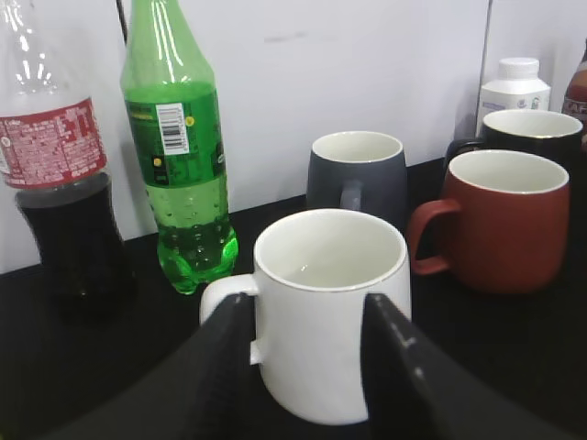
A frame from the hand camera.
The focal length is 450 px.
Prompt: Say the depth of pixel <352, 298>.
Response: approximately 8 in

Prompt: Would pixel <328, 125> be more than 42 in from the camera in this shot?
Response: nope

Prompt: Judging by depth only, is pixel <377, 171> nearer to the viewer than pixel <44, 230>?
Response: nope

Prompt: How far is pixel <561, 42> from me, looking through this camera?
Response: approximately 23 in

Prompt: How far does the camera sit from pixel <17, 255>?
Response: approximately 16 in

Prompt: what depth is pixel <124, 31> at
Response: approximately 14 in

